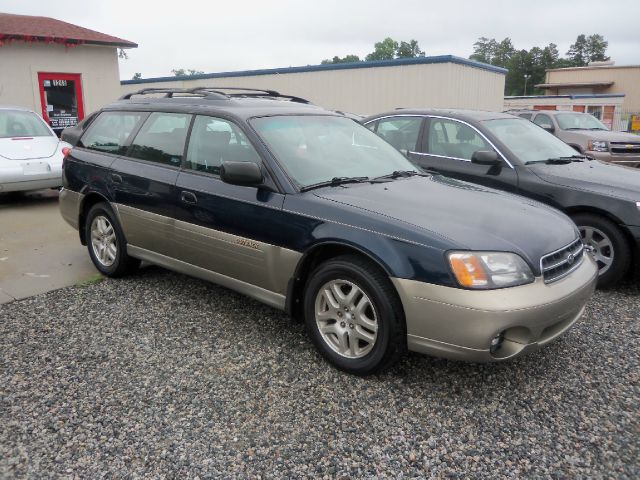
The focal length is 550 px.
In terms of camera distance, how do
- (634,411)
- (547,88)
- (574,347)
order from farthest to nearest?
(547,88), (574,347), (634,411)

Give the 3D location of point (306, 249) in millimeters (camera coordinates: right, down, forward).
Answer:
(-84, 59, 3465)

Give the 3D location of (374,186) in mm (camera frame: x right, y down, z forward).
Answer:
(374, -367, 3807)

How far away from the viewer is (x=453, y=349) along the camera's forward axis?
2.99m

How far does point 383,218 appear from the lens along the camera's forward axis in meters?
3.24

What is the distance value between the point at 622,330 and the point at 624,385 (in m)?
0.94

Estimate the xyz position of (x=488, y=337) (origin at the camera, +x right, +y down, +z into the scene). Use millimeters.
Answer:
(884, 511, 2908)

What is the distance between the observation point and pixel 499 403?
3.14m

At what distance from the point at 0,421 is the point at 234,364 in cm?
131

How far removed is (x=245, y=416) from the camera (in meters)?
2.98

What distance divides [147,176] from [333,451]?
2.79m

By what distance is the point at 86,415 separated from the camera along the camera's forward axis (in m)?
2.96

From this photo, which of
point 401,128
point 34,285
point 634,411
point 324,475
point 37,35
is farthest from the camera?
point 37,35

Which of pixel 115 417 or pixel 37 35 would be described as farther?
pixel 37 35

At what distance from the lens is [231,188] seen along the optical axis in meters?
3.92

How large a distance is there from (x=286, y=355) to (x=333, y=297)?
58 cm

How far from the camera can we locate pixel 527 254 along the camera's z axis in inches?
122

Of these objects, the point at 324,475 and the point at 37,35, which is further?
the point at 37,35

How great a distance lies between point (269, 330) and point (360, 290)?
1.08m

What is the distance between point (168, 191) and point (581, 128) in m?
12.0

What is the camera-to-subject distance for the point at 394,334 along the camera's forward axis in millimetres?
3123

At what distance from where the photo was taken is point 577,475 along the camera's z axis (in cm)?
254

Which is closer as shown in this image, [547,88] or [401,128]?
[401,128]
